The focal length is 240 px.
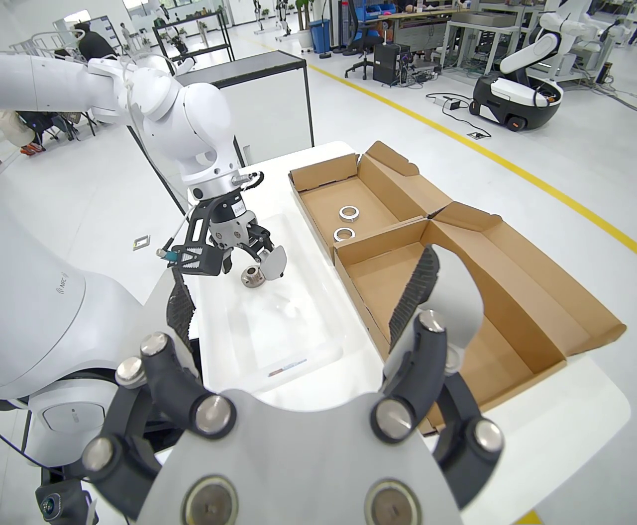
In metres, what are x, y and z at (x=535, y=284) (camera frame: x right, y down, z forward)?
(0.465, 0.067, 0.458)

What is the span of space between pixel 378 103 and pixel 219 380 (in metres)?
3.221

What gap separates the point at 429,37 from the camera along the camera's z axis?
127.97 inches

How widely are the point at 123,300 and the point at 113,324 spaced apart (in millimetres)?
59

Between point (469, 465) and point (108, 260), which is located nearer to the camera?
point (469, 465)

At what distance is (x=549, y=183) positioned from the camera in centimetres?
157.0

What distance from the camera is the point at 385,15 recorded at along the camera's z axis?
3.075m

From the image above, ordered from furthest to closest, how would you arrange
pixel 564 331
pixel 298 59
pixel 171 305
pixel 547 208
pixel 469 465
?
pixel 547 208, pixel 298 59, pixel 564 331, pixel 171 305, pixel 469 465

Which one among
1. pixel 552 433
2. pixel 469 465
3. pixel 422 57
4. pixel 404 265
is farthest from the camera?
pixel 422 57

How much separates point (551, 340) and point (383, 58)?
151.01 inches

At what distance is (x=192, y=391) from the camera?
6.2 centimetres

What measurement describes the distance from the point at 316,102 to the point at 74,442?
3.522 m

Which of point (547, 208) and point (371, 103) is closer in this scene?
point (547, 208)

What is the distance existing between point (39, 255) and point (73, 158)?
400.0cm

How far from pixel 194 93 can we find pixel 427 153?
2168 millimetres

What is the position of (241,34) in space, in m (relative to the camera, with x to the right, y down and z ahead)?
(-1.386, -4.584, 4.845)

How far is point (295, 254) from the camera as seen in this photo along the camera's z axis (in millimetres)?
558

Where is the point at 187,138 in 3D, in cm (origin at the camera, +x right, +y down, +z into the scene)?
(-14.5, -13.6, 28.6)

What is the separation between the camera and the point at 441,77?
312.1 cm

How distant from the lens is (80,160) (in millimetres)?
2918

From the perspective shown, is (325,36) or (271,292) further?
(325,36)

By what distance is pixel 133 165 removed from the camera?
2531mm

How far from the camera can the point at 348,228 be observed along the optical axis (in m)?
0.574
